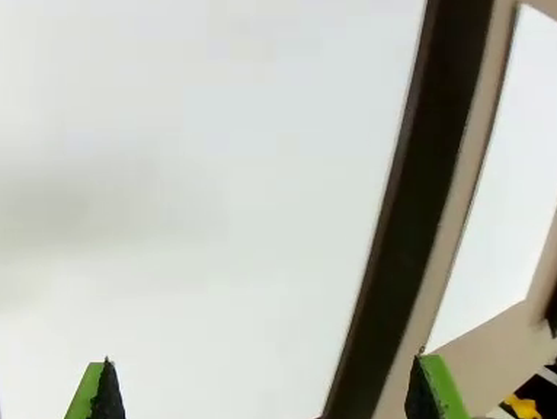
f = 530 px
Which of the spot at column 117, row 332 and the spot at column 293, row 268 is at the greater distance from the camera? Use a full sentence.
Answer: Seen from the camera, of the spot at column 117, row 332 and the spot at column 293, row 268 the further one is the spot at column 293, row 268.
Depth to the spot at column 58, row 95, please. Use a full sentence.
Answer: The spot at column 58, row 95 appears at a camera distance of 16.1 centimetres.
Find out if the spot at column 70, row 371 is farther than 50 centimetres from the camera
Reply YES or NO.
Answer: NO.
What distance is there between the spot at column 58, row 95 and the spot at column 227, row 69? Use a full sentence.
Answer: distance from the spot at column 58, row 95 to the spot at column 227, row 69 is roughly 6.8 centimetres
